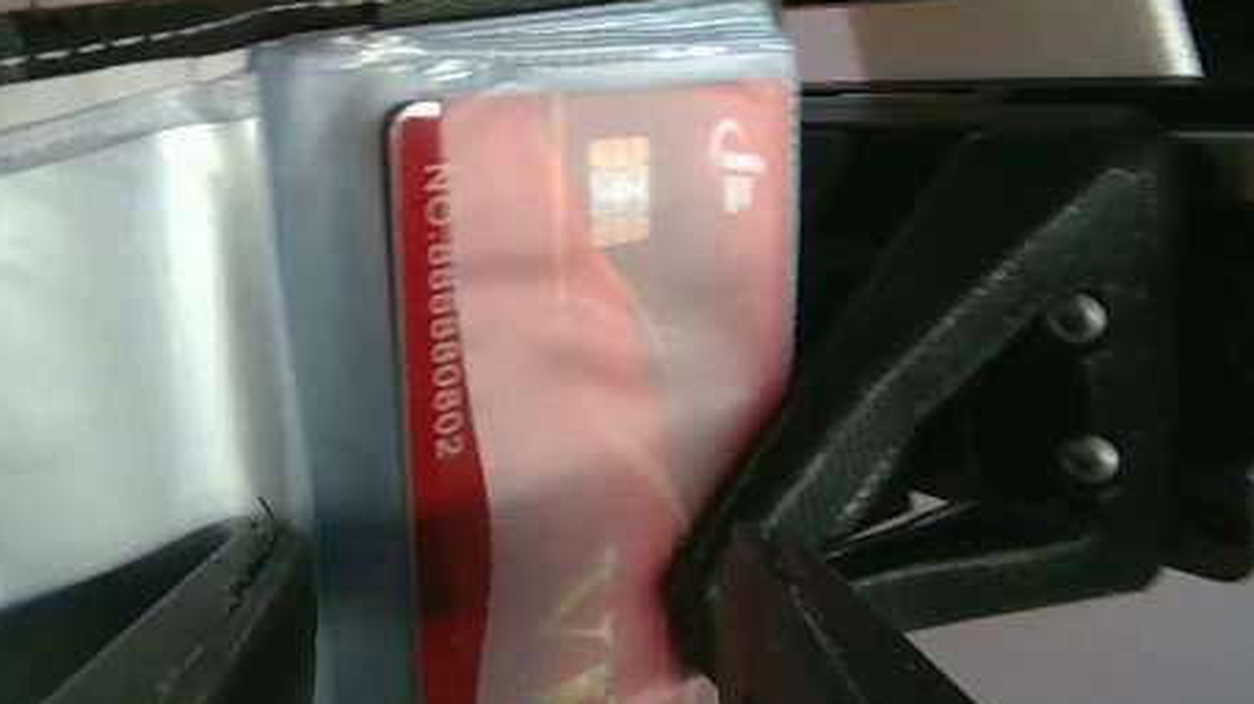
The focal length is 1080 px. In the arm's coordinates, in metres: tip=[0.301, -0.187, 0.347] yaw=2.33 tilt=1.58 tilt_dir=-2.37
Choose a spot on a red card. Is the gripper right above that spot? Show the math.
Red card: pixel (592, 238)
Spot straight below the gripper: (422, 672)
Gap right in the picture ≈ -0.008 m (measured parallel to the ground, though from here the point appears right of the landing spot)
Gap up in the picture ≈ 0.023 m
Picture right, in the arm's axes = (cos(yaw), sin(yaw)) = (cos(2.33), sin(2.33)) = (-0.688, 0.725)
Picture up, in the arm's axes = (-sin(yaw), cos(yaw)) = (-0.725, -0.688)
Move = gap right · picture right + gap up · picture up = -0.008 · (-0.688, 0.725) + 0.023 · (-0.725, -0.688) = (-0.011, -0.022) m
Goal = tip + move = (0.301, -0.187) + (-0.011, -0.022) = (0.290, -0.209) m
Length of the move = √((-0.011)² + (-0.022)²) = 0.025 m
Lined up (within 0.02 m)? 0.025 ≥ 0.02, so no
